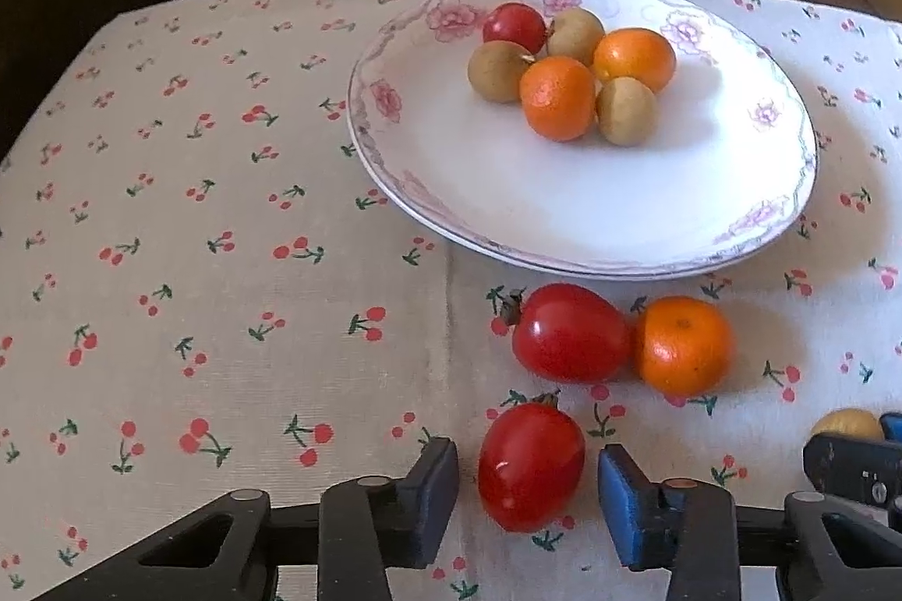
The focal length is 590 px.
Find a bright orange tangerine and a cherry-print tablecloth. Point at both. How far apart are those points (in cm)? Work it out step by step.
Bright orange tangerine: at (684, 345), depth ≈ 17.3 cm
Cherry-print tablecloth: at (146, 280), depth ≈ 19.0 cm
Difference in the image plane ≈ 19.7 cm
Depth difference = 19.0 - 17.3 = 1.7 cm
Distance = √(difference in the image plane² + depth difference²) = √(19.7² + 1.7²) = 19.8 cm
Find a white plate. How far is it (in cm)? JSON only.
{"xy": [613, 217], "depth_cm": 21.6}
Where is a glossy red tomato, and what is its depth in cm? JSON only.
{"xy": [532, 468], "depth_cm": 15.1}
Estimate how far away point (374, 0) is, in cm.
29.0
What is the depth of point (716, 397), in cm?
19.0
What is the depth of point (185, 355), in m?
0.18
